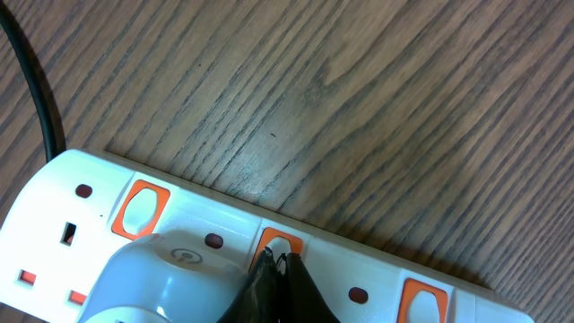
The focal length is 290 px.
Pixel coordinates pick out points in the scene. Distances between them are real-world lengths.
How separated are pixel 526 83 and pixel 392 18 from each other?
0.064m

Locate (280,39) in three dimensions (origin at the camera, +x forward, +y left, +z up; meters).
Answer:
(0.134, 0.002, 0.056)

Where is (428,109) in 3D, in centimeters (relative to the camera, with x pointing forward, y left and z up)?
(12.6, -6.2, 2.2)

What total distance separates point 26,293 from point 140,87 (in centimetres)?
9.8

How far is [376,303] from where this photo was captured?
0.104m

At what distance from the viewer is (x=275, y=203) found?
0.131m

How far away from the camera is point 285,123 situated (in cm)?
13.1

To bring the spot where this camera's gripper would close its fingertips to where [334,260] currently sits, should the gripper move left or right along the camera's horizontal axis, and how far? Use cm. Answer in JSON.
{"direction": "right", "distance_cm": 1.9}

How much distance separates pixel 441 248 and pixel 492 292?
0.026m

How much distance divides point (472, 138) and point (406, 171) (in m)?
0.031

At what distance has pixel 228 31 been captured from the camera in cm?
13.7

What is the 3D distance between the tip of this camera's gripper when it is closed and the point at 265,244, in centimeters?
1.7

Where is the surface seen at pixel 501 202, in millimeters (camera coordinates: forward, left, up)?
(123, -93, -18)

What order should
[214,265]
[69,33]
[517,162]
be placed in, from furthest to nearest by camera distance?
[69,33], [517,162], [214,265]

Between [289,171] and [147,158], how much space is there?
0.222 feet

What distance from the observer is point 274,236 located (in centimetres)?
11.0

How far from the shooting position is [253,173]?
0.132m

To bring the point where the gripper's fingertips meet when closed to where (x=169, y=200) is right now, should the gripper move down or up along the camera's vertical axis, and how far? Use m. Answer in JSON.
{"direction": "up", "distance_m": 0.019}

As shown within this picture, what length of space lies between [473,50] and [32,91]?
0.680 ft

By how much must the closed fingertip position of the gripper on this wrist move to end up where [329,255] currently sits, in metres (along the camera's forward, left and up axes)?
(0.014, -0.017, -0.001)

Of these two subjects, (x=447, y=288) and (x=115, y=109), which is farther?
(x=115, y=109)

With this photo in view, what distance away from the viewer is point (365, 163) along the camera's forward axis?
0.128 m

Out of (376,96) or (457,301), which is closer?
(457,301)

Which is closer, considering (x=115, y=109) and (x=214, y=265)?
(x=214, y=265)

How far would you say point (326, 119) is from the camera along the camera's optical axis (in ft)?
0.426

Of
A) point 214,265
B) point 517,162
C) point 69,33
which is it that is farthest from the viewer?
point 69,33

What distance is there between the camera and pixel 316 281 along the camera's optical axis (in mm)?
106
